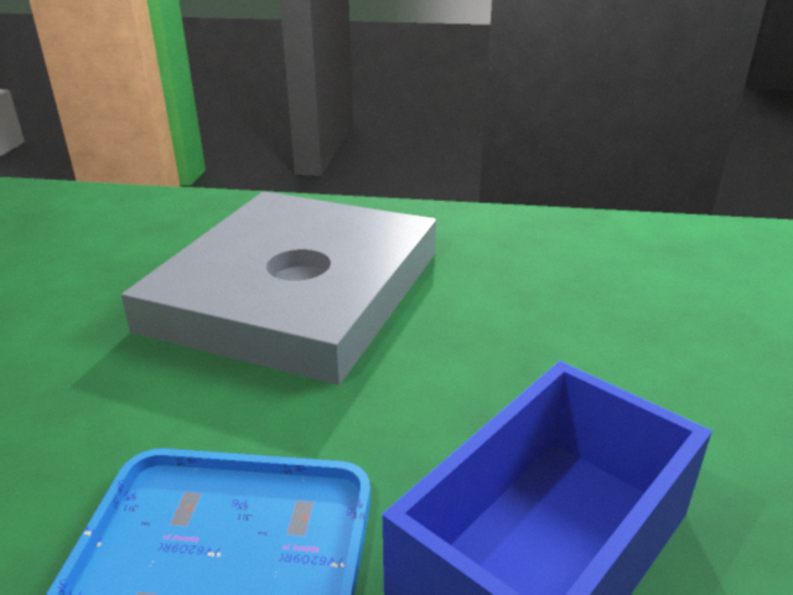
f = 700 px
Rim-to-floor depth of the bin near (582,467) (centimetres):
5.2
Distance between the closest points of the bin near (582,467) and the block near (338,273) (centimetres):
12.8
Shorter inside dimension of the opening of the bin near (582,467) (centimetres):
6.9
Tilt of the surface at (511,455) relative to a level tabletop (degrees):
90
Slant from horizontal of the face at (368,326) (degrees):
90
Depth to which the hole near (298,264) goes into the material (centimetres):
1.5
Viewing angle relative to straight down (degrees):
58
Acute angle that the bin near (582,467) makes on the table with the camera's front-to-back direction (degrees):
42
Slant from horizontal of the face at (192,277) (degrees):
0
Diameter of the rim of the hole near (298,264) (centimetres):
4.8
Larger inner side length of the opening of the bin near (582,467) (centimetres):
12.7
